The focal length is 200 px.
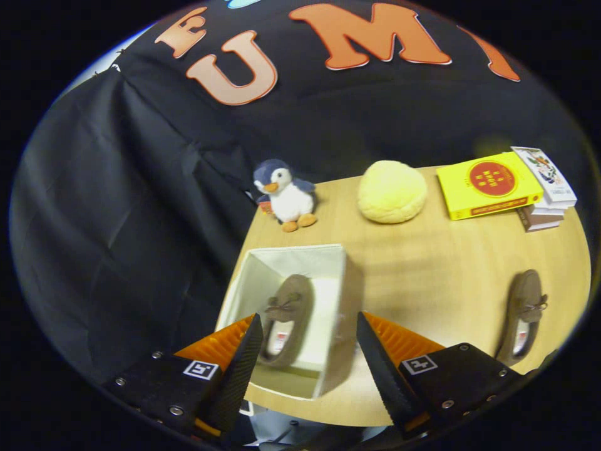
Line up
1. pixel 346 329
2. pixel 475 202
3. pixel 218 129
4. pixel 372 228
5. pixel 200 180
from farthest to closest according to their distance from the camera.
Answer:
1. pixel 200 180
2. pixel 218 129
3. pixel 372 228
4. pixel 475 202
5. pixel 346 329

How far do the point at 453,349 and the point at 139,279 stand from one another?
931 mm

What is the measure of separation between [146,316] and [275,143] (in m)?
0.96

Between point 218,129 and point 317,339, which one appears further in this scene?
point 218,129

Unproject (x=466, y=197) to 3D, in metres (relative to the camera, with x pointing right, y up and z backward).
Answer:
(0.383, 0.080, -0.361)

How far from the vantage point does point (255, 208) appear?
3.489 feet

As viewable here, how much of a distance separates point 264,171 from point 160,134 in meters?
0.66

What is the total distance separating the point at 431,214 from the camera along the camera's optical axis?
43.5 centimetres

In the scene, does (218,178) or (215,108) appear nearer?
(215,108)

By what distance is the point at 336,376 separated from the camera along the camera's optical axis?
230 mm

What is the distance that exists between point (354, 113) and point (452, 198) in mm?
390

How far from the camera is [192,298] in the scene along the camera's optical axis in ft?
2.65

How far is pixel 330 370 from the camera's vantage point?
0.21m

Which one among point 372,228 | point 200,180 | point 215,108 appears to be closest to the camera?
point 372,228

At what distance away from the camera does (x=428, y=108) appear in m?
0.40

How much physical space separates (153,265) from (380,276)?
83.8 cm

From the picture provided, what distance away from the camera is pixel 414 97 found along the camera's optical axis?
38.9 centimetres

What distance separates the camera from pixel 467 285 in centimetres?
29.4

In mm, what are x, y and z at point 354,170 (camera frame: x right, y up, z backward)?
(195, 233, -716)

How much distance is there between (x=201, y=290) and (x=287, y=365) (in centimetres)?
68.7

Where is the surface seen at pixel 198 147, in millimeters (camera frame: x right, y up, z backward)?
(-466, 413, -799)

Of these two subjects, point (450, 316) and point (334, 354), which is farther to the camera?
point (450, 316)

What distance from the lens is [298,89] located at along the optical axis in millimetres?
490
